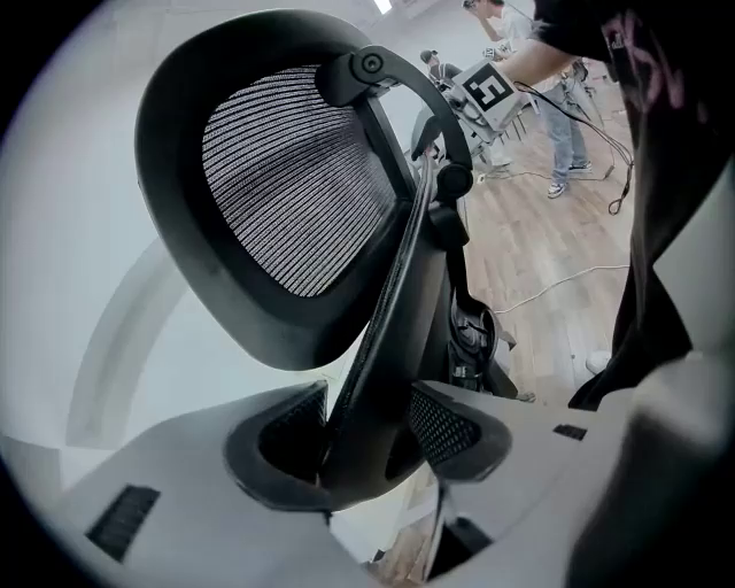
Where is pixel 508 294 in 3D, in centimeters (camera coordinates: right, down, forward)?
(88.6, 0.7, 92.9)

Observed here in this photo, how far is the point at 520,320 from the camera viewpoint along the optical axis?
0.809 metres

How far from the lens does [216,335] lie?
536 millimetres

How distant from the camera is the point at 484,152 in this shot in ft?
5.139

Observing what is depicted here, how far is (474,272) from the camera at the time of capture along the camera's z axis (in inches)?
47.62

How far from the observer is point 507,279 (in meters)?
0.976

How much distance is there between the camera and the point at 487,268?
3.736 feet

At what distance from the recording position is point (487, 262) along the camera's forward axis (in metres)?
1.158

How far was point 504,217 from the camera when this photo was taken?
1201 mm

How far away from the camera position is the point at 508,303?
2.971 ft
